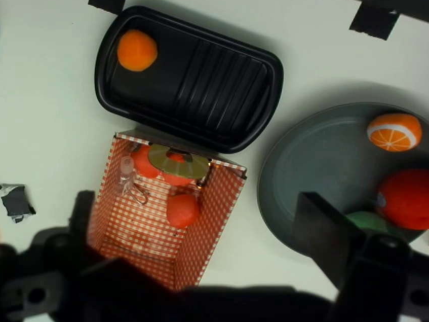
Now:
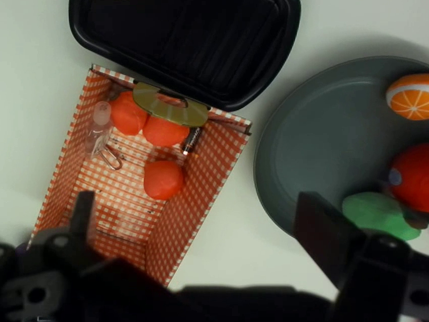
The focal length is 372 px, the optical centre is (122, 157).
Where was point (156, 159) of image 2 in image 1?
[176, 193]
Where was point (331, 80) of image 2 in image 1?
[317, 123]
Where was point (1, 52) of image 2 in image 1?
[44, 117]
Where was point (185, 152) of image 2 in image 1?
[199, 187]
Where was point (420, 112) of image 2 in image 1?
[395, 147]
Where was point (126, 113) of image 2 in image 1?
[146, 163]
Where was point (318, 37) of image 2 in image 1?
[306, 86]
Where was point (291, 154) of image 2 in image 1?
[291, 183]
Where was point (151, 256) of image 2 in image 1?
[178, 271]
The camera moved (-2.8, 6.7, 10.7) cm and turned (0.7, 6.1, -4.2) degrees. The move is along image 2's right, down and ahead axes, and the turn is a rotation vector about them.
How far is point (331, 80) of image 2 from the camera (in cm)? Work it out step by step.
Same point in image 1: (317, 123)
Lens distortion: small
Corrected for the turn = (317, 123) rotated by (-0.7, -6.1, 4.2) degrees = (271, 141)
Disparity in y = 141 − 80 = 61 px
Pixels from centre = 141 − 157 = -16 px
Depth = (focal length × move down − pixels from centre × move ahead) ÷ disparity = (372 × 6.7 − (-16) × 10.7) ÷ 61 = (2492.4 − (-171.2)) ÷ 61 = 2663.6 ÷ 61 = 43.7 cm
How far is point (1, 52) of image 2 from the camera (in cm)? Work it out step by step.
Same point in image 1: (44, 117)
Lens distortion: small
Corrected for the turn = (44, 117) rotated by (-0.7, -6.1, 4.2) degrees = (5, 113)
Disparity in y = 113 − 52 = 61 px
Pixels from centre = 113 − 157 = -44 px
Depth = (focal length × move down − pixels from centre × move ahead) ÷ disparity = (372 × 6.7 − (-44) × 10.7) ÷ 61 = (2492.4 − (-470.8)) ÷ 61 = 2963.2 ÷ 61 = 48.6 cm
